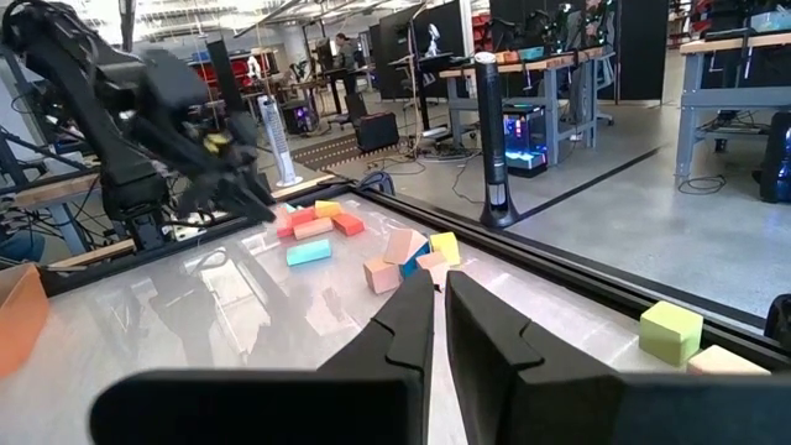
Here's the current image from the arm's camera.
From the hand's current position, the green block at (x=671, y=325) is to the right.
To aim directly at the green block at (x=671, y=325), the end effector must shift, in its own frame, down.
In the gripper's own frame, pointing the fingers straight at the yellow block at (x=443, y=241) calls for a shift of 1.8 in right and 5.3 in down.
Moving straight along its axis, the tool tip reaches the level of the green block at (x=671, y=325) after 6.0 in.
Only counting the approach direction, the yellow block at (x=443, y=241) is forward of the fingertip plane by 13.5 in.
